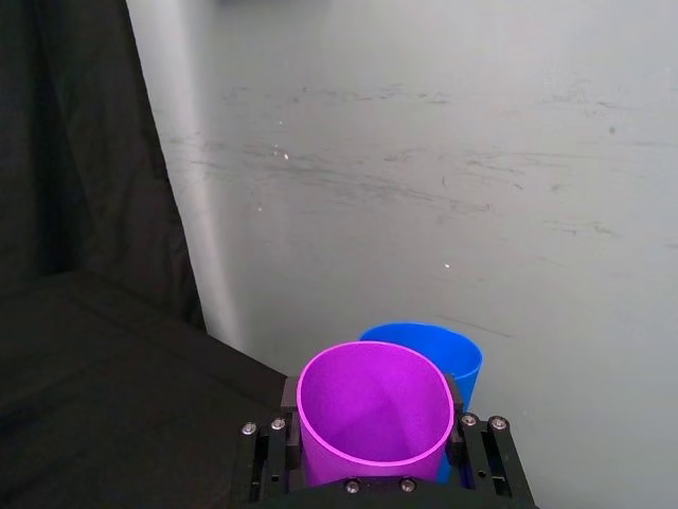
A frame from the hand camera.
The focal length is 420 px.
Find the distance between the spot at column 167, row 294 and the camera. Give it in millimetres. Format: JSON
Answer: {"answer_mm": 918}
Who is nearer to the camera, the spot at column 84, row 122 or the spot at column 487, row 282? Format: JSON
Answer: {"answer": "spot at column 487, row 282"}
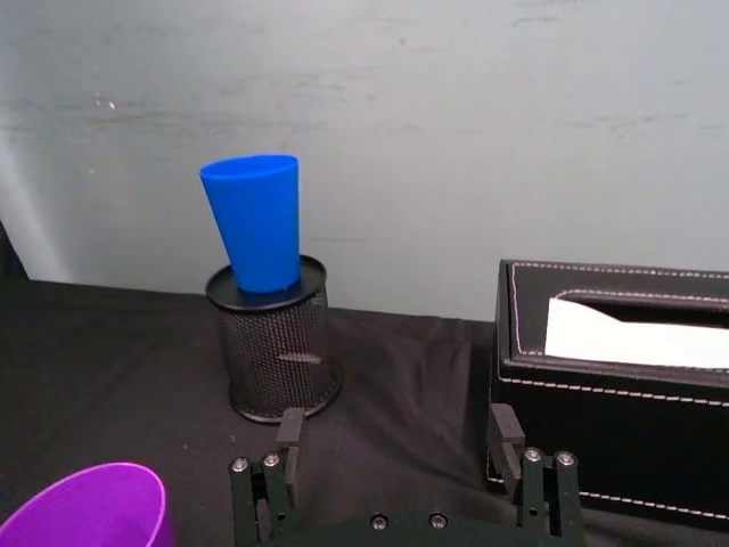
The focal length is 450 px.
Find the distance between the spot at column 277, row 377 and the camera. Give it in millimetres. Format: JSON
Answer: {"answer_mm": 303}
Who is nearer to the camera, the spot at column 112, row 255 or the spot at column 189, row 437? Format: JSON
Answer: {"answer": "spot at column 189, row 437"}
